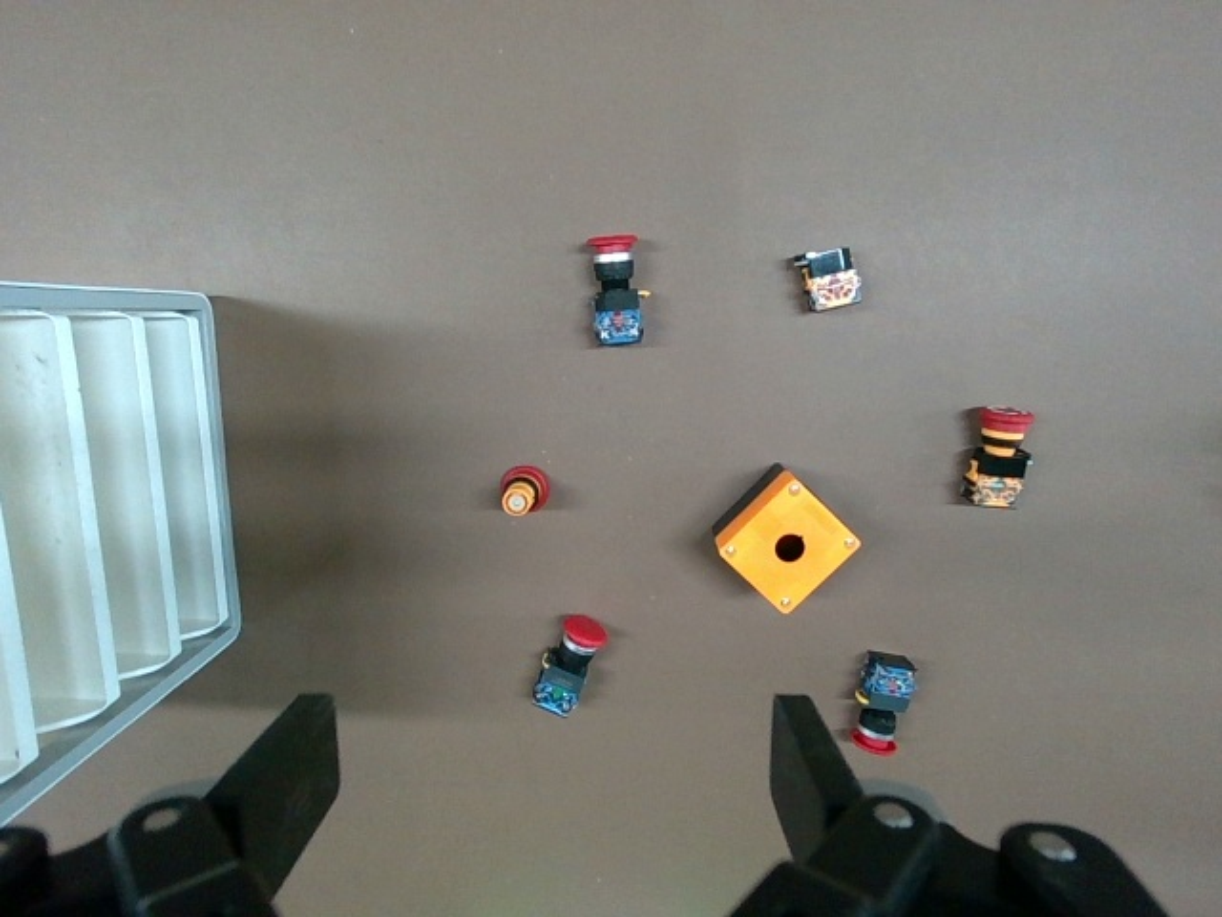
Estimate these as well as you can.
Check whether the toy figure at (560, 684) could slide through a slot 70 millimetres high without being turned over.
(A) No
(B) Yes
B
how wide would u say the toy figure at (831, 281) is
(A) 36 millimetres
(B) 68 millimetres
A
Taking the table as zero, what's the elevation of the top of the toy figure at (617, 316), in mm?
30 millimetres.
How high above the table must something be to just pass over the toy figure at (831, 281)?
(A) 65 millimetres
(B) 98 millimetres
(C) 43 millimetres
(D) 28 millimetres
D
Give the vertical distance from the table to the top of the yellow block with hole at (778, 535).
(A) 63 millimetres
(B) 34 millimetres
A
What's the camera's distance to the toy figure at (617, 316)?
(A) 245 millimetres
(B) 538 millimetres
B
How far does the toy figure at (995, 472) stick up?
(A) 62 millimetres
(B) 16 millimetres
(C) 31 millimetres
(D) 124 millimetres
C
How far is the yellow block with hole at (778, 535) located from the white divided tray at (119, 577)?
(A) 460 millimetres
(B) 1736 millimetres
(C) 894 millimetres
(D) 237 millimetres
A
